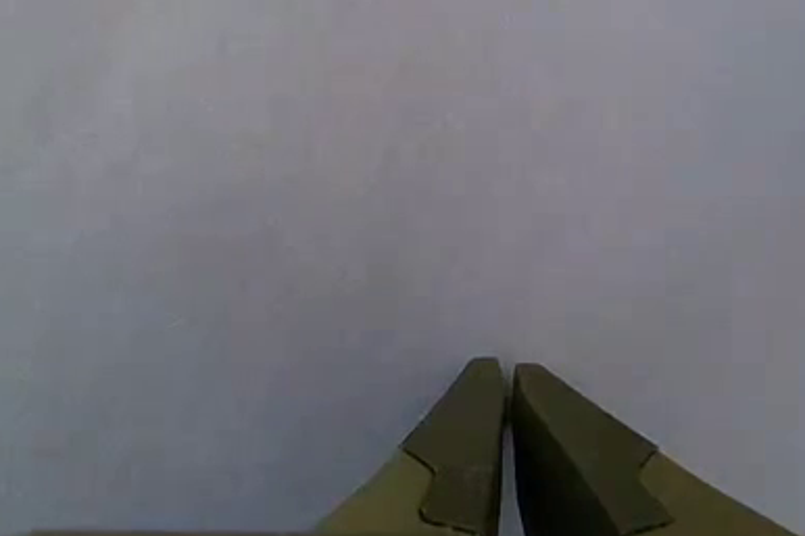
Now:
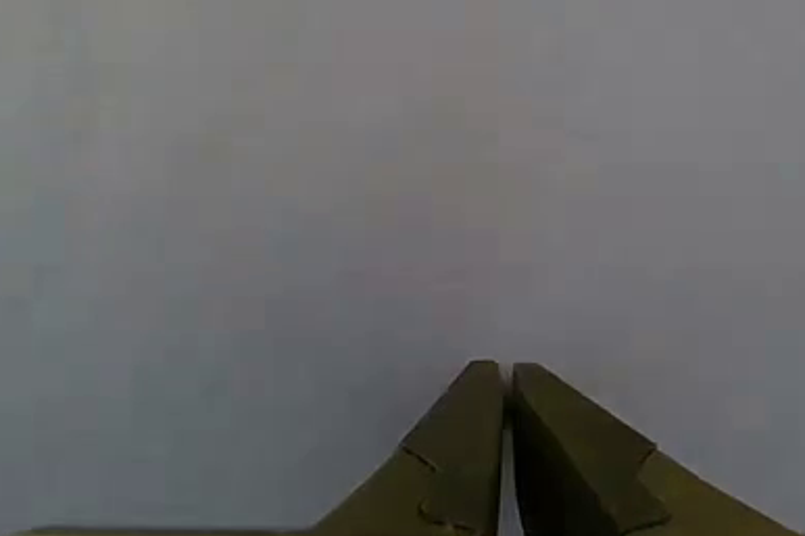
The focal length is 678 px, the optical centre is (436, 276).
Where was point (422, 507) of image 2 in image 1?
on the gripper
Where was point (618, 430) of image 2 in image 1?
on the gripper
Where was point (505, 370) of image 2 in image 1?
on the gripper
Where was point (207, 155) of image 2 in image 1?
out of view
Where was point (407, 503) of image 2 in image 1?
on the gripper
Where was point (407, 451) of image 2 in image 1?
on the gripper
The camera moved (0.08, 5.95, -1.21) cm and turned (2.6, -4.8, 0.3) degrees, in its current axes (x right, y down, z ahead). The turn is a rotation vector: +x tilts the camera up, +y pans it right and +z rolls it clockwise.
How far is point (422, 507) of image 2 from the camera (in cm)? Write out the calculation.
Same point in image 1: it moves with the camera, so can't triangulate
Depth: about 6.1 cm
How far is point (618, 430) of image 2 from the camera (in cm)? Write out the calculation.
Same point in image 1: it moves with the camera, so can't triangulate
Depth: about 7.9 cm
